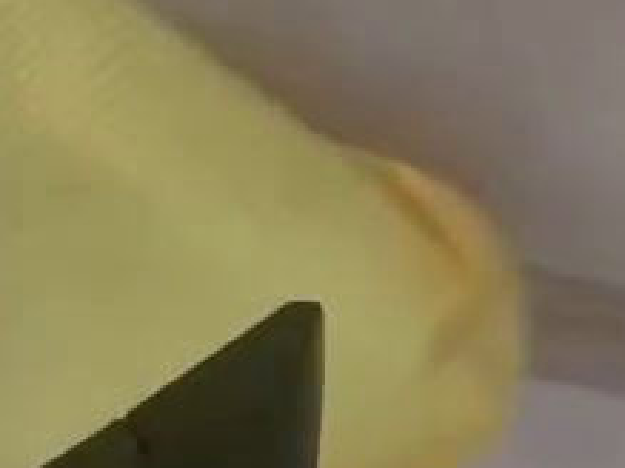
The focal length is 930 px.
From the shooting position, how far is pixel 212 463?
0.068m

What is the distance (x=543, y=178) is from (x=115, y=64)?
0.064 m

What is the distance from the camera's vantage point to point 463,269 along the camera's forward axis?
13.8 cm

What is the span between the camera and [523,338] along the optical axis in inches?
5.94

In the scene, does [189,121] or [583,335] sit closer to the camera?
[189,121]

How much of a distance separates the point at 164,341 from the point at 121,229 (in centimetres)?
2.0

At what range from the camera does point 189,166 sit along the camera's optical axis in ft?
0.434

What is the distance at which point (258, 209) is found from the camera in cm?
13.4

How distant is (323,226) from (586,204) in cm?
4.1

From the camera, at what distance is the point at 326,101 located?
0.133 m

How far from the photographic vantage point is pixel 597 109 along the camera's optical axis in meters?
0.133

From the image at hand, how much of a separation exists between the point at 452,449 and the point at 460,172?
4.7 centimetres

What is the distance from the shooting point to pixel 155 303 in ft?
0.472

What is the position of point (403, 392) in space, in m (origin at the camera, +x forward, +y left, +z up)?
(0.145, -0.015, -0.024)

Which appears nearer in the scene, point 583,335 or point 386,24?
point 386,24

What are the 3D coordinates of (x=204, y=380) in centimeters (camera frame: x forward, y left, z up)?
(8.3, 0.9, -1.3)

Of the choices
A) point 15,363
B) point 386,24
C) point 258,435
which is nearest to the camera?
point 258,435

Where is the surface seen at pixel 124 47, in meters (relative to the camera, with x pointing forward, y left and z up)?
(0.124, 0.025, 0.025)

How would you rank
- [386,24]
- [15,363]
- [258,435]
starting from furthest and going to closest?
1. [15,363]
2. [386,24]
3. [258,435]

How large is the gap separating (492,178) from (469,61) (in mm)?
19

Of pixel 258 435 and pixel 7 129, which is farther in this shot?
pixel 7 129

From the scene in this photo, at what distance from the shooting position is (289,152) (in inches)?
5.16
